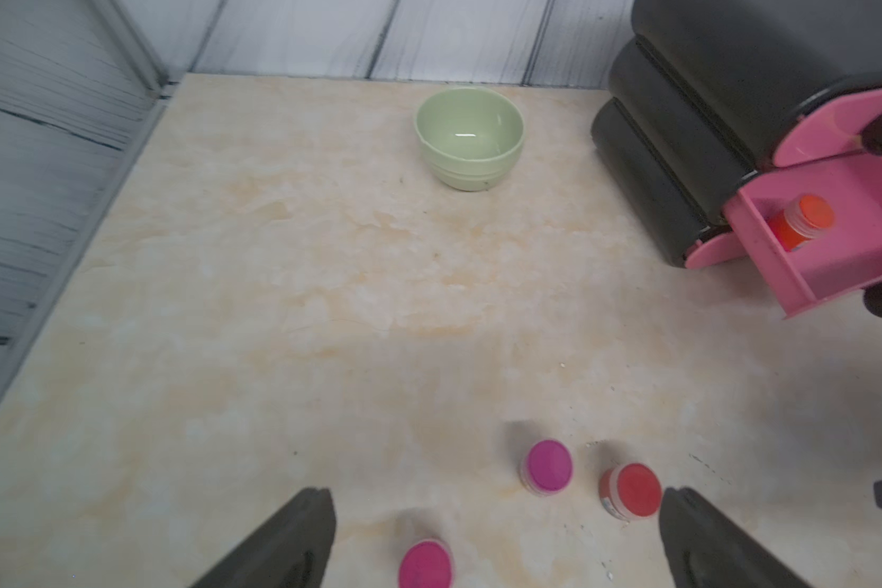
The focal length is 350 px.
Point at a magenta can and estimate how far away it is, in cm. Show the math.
Pixel: (546, 468)
Edges: (527, 488), (567, 448)
Span in the image = √((567 - 527)² + (488 - 448)²) = 57 px
True span ≈ 3.6 cm
Distance = focal length · true span / span in the image = 350 · 3.6 / 57 = 22.1 cm
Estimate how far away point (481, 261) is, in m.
0.345
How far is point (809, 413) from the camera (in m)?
0.301
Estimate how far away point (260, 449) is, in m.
0.253
